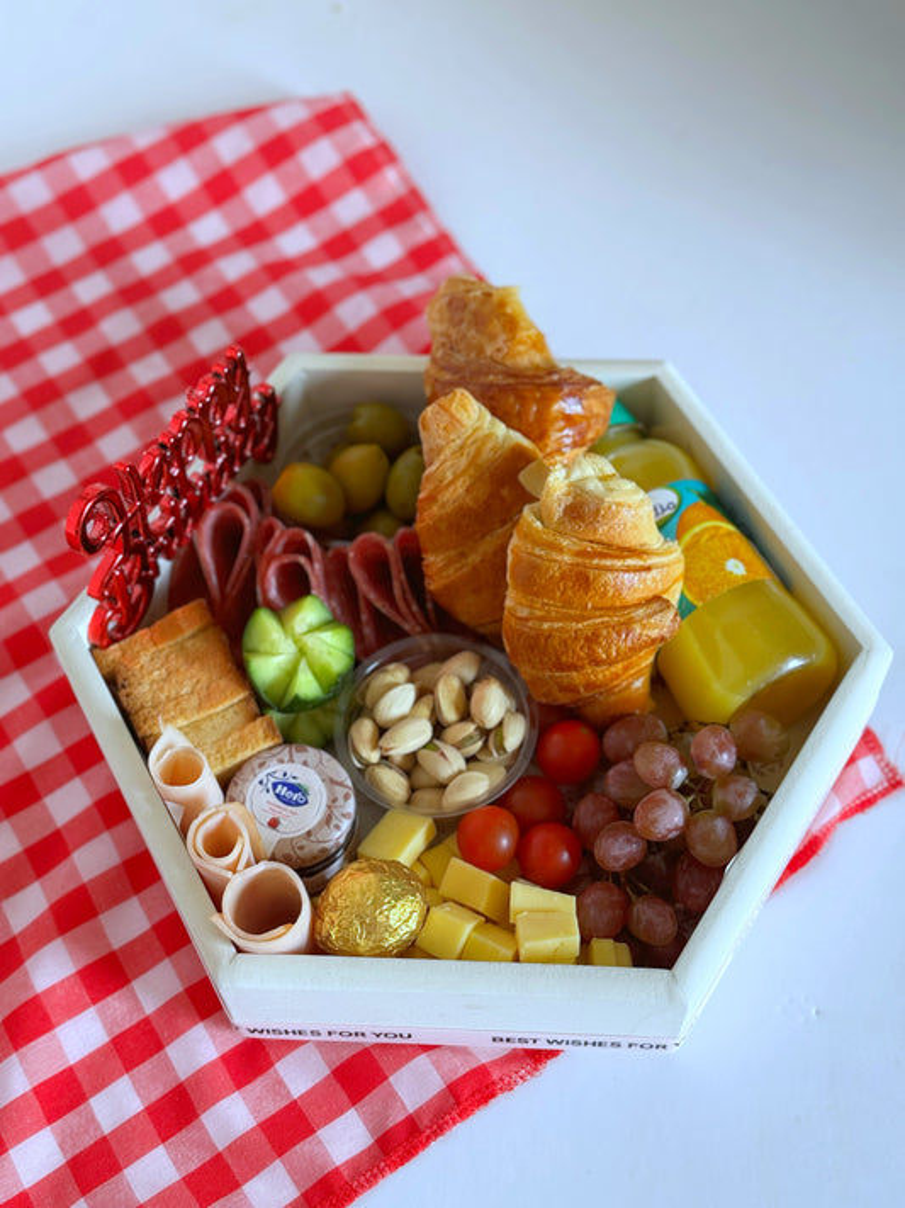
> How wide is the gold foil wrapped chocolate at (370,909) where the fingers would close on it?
The gold foil wrapped chocolate at (370,909) measures 3.6 cm across.
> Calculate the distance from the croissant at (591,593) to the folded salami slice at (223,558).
A straight line from the croissant at (591,593) to the folded salami slice at (223,558) would be 15.4 cm long.
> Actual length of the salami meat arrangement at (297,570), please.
The actual length of the salami meat arrangement at (297,570) is close to 10.1 cm.
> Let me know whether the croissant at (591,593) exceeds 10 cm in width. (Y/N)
N
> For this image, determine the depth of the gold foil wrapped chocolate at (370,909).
The camera is separated from the gold foil wrapped chocolate at (370,909) by 59.1 cm.
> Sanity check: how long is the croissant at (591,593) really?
At its longest, the croissant at (591,593) measures roughly 8.4 cm.
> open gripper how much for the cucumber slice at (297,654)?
The real width of the cucumber slice at (297,654) is roughly 3.7 cm.
